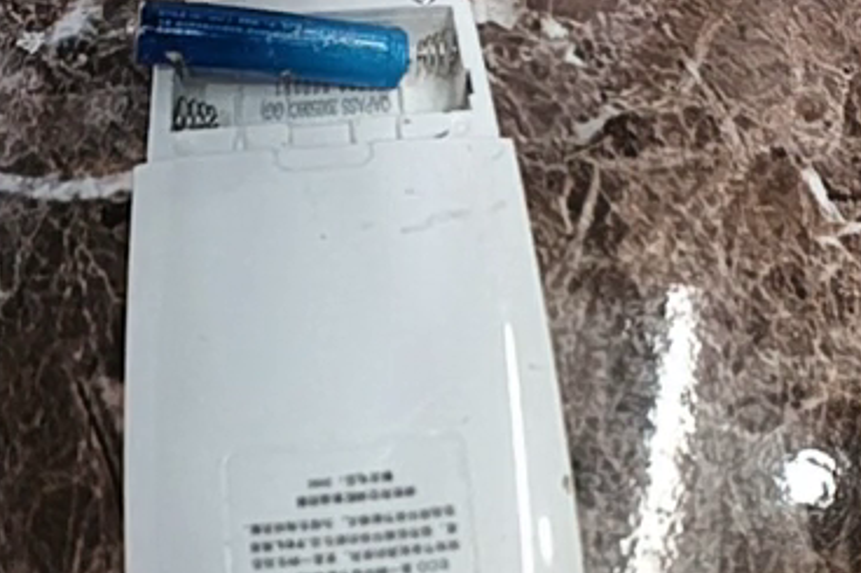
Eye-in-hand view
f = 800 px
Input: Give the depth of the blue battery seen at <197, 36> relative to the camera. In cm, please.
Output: Approx. 11.4 cm
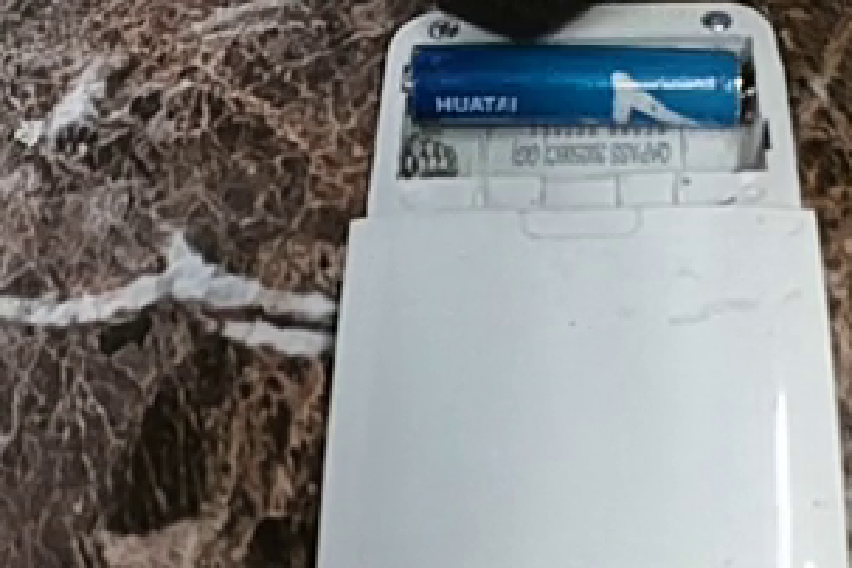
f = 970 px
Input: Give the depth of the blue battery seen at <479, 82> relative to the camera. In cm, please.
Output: Approx. 11.8 cm
